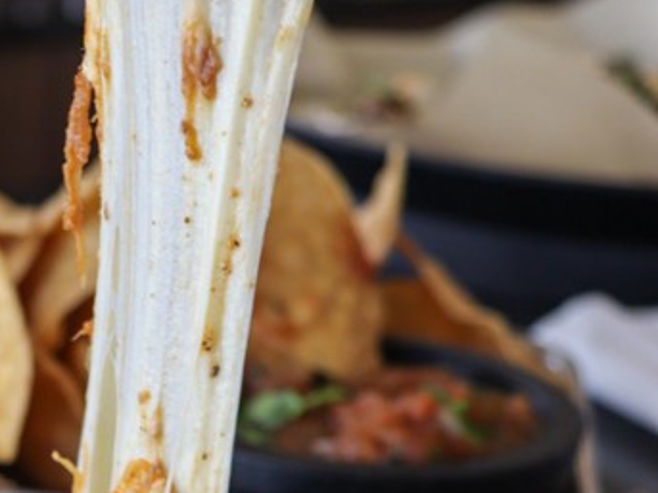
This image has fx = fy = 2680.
Operator: hey which is further back, the melted cheese at pixel <179, 164> or the tortilla chip at pixel <313, 281>
Robot: The tortilla chip.
Operator: Checking: how far is the salsa from my camera right now?
Robot: Roughly 702 mm.
